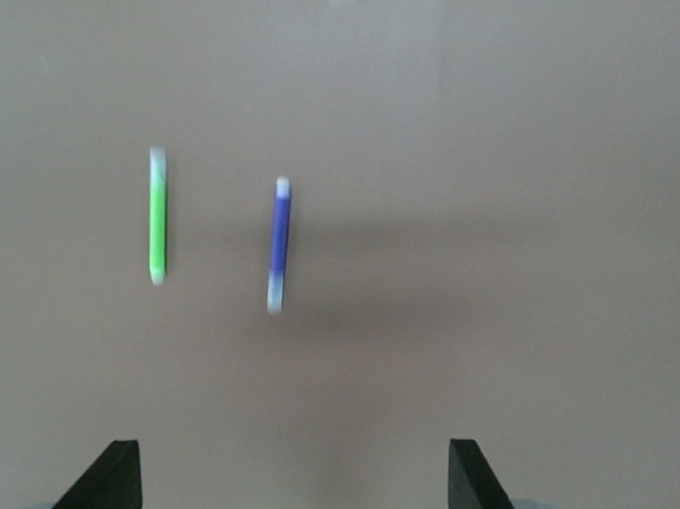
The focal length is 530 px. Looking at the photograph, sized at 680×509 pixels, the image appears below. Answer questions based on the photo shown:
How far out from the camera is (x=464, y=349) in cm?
56.3

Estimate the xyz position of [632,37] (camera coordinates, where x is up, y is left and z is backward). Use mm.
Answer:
(193, -259, -466)

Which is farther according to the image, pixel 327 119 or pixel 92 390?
pixel 92 390

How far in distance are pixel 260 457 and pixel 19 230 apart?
370mm

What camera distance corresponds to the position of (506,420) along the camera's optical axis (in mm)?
578

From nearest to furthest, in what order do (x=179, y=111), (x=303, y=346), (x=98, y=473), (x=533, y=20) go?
1. (x=98, y=473)
2. (x=533, y=20)
3. (x=179, y=111)
4. (x=303, y=346)

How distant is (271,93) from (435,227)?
0.684 feet

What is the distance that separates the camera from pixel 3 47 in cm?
50.0

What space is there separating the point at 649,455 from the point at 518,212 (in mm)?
314

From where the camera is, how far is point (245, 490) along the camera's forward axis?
24.49 inches

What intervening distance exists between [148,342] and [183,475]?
6.90 inches

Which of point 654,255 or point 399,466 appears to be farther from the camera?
point 399,466

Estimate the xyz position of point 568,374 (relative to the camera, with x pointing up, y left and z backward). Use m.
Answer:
(-0.129, -0.245, -0.564)

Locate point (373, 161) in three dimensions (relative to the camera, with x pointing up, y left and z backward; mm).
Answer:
(91, -33, -515)

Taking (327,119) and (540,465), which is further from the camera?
(540,465)

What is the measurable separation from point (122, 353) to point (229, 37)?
0.361 metres

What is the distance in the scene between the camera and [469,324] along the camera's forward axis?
0.556 m

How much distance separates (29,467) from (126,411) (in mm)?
164

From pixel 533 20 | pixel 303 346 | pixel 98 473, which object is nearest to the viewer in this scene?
pixel 98 473

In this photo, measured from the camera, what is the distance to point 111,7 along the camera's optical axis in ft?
1.581

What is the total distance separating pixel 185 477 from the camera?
624 millimetres

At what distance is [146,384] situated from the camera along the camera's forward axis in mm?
596

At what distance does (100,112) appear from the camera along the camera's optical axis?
51.3 cm
